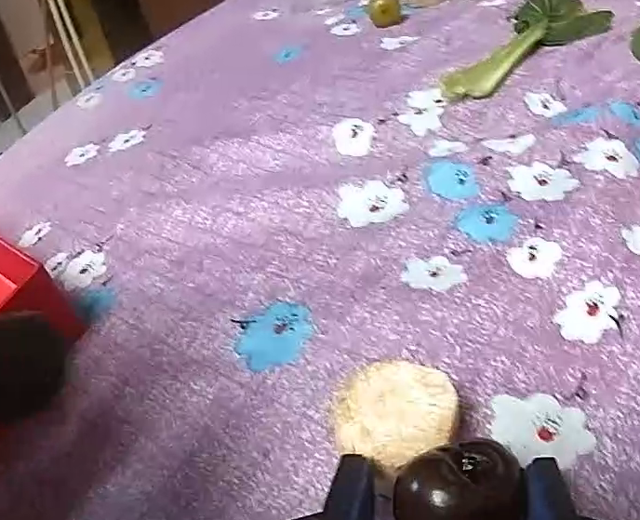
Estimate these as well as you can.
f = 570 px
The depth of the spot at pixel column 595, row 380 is 13.3 cm.
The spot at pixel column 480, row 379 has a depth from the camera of 14.3 cm.
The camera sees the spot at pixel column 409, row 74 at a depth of 28.8 cm.
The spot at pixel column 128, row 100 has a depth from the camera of 37.2 cm.
